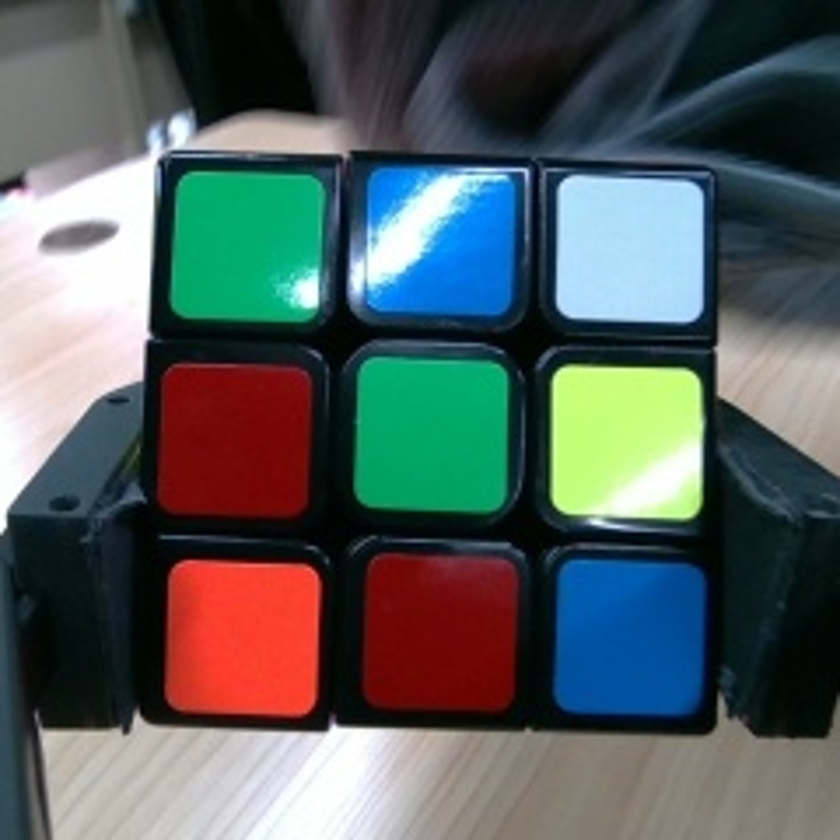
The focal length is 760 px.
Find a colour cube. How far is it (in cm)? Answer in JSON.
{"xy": [432, 561], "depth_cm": 7.8}
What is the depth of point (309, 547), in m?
0.079
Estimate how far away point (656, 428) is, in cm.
7.8
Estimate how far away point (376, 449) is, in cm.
7.9
